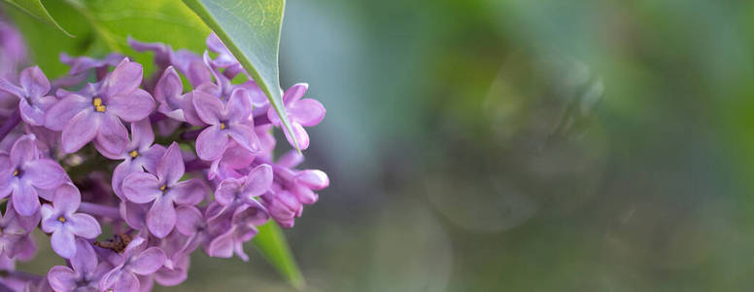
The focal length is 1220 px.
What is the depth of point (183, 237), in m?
0.219
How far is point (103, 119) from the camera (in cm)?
20.8
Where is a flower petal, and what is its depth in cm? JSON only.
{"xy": [131, 105], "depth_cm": 21.0}
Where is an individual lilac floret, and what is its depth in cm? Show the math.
Position in the image: (102, 110)
Edge pixels: (62, 134), (141, 80)
Apparent size = sqrt((141 - 62)**2 + (134 - 80)**2) = 96 px
Physical size ~ 1.6 cm
Depth = focal length * physical size / apparent size = 1220 * 1.6 / 96 = 20.3 cm
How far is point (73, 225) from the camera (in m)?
0.208
